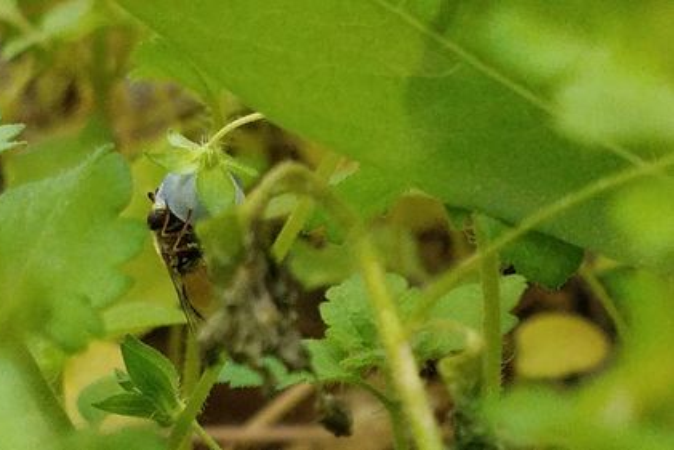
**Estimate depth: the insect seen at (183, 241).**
16.4 cm

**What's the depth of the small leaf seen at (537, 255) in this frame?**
15.3 cm

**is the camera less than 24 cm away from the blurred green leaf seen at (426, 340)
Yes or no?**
Yes

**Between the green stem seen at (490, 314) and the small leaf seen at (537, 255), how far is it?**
0.6 cm

